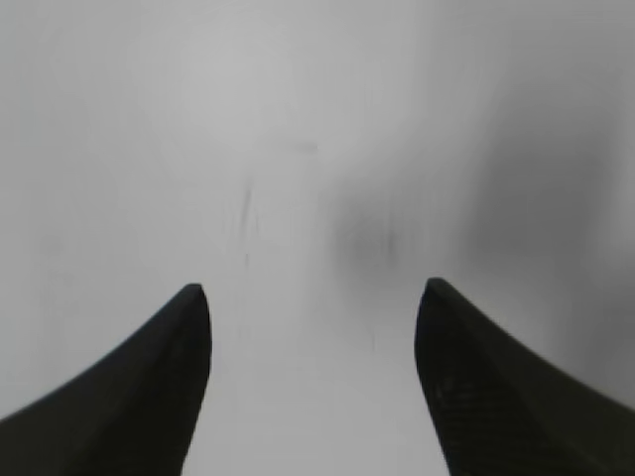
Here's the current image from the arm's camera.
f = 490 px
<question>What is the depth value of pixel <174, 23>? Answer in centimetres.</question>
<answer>Pixel <174, 23> sits about 20.4 cm away.</answer>
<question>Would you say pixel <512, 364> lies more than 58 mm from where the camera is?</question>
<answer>yes</answer>
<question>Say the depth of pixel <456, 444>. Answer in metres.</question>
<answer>Pixel <456, 444> sits about 0.096 m away.</answer>
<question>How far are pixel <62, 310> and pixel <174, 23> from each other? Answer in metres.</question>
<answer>I'd say 0.152 m.</answer>
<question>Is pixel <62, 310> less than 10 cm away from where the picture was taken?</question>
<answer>no</answer>
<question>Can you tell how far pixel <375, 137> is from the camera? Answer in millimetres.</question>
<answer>Roughly 209 mm.</answer>
